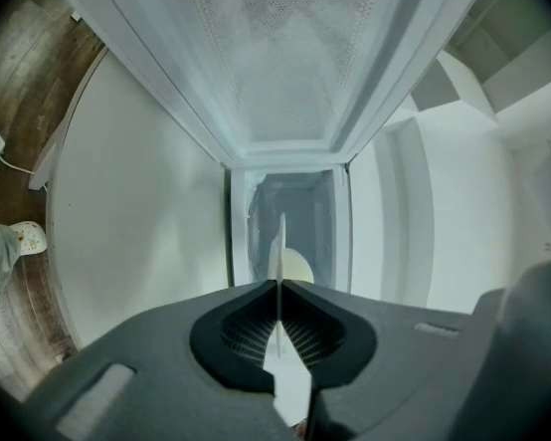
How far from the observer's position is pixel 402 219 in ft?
1.927

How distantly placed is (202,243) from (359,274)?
66.1 cm

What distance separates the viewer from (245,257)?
0.977ft

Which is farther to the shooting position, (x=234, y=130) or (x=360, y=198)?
(x=360, y=198)

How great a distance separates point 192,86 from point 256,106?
6.9 centimetres

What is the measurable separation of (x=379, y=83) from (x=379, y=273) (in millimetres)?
753

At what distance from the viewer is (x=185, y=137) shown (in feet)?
0.543

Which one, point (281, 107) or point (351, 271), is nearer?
point (281, 107)

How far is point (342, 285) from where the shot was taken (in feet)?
0.917

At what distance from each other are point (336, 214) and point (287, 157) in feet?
0.463

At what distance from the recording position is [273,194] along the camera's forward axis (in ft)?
1.783

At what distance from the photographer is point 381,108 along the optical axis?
0.366 ft

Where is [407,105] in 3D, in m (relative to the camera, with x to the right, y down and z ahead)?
(0.544, -0.469, 0.385)

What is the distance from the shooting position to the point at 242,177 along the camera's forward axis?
0.285 meters

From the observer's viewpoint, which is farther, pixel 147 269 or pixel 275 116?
pixel 275 116

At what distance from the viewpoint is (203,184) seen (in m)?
0.222

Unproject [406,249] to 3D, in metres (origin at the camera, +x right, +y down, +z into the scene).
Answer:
(0.638, 0.154, 0.589)
